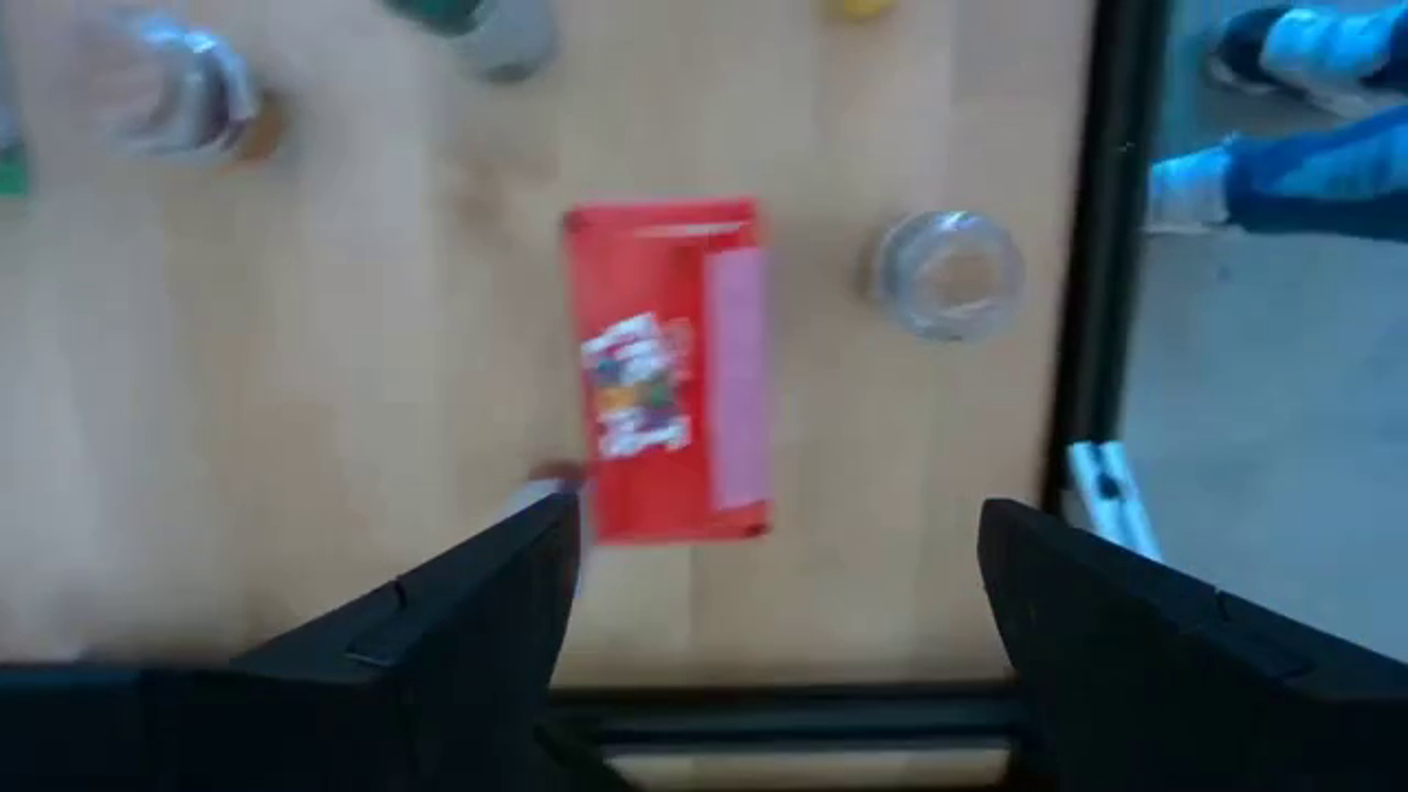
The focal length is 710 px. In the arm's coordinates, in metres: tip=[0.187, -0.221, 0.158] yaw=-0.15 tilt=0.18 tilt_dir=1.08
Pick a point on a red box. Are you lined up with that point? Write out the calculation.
Red box: at (658, 368)
Spot straight below the gripper: (746, 454)
Gap right in the image ≈ -0.019 m
Gap up in the image ≈ 0.019 m
Image right, in the arm's axes = (cos(yaw), sin(yaw)) = (cos(-0.15), sin(-0.15)) = (0.989, -0.149)
Image up, in the arm's axes = (-sin(yaw), cos(yaw)) = (0.149, 0.989)
Move = gap right × image right + gap up × image up = -0.019 × (0.989, -0.149) + 0.019 × (0.149, 0.989) = (-0.016, 0.022) m
Goal = tip + move = (0.187, -0.221) + (-0.016, 0.022) = (0.171, -0.199) m
Length of the move = √((-0.016)² + 0.022²) = 0.027 m
Lined up (within 0.02 m)? 0.027 ≥ 0.02, so no
